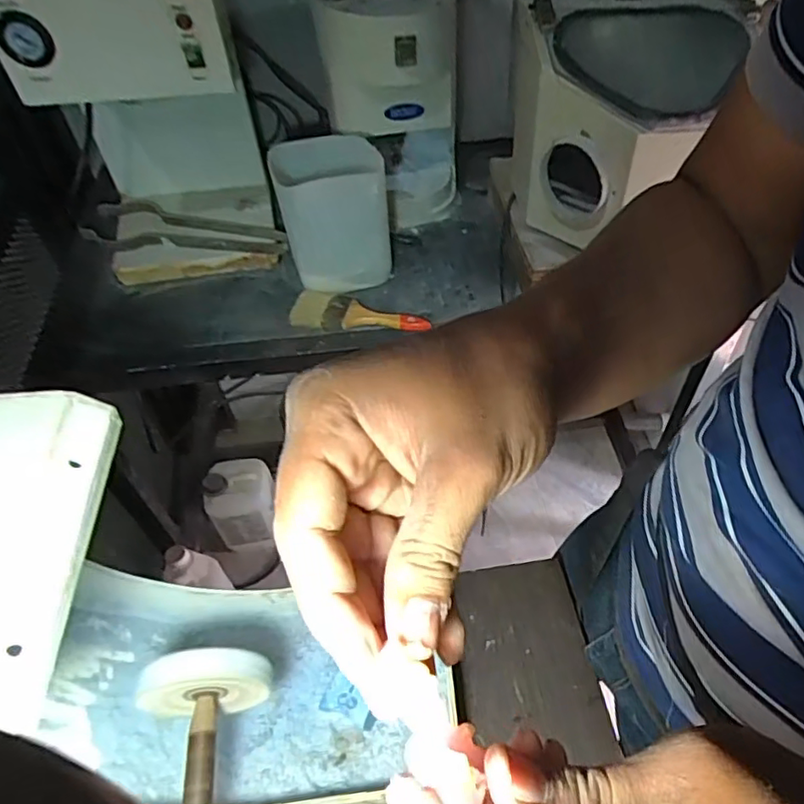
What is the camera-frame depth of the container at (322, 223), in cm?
90.8
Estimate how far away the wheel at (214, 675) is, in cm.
44.8
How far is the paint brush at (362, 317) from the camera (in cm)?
90.6
